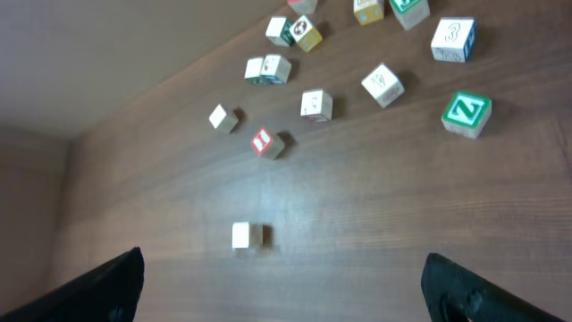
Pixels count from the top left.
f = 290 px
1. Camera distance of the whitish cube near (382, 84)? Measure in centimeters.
31.2 centimeters
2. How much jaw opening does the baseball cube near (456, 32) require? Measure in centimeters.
3.9 centimeters
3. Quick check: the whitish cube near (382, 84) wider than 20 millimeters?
yes
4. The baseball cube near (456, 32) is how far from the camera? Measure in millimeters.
278 millimeters
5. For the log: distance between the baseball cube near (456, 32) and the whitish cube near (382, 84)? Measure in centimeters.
8.1 centimeters
